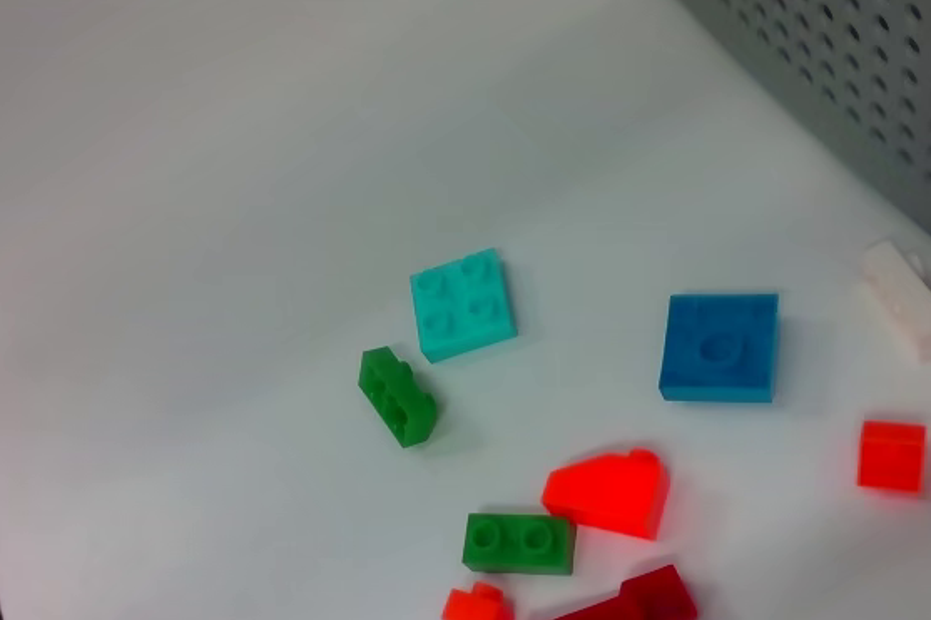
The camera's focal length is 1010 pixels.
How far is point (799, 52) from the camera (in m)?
0.29
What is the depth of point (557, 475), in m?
0.30
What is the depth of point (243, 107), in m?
0.43
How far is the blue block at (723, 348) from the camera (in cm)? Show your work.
True size ≈ 3.2 cm
Endpoints: (664, 348), (776, 348)
Size in the image = 776 − 664 = 112 px
Distance from the camera = focal length × true size / size in the image = 1010 × 3.2 / 112 = 28.9 cm
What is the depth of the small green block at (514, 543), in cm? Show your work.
True size ≈ 3.2 cm
Endpoints: (465, 542), (574, 545)
Size in the image = √((574 − 465)² + (545 − 542)²) = 109 px
Distance from the camera = focal length × true size / size in the image = 1010 × 3.2 / 109 = 29.7 cm
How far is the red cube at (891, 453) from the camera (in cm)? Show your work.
True size ≈ 1.8 cm
Endpoints: (888, 489), (895, 423)
Size in the image = √((895 − 888)² + (489 − 423)²) = 66 px
Distance from the camera = focal length × true size / size in the image = 1010 × 1.8 / 66 = 27.5 cm
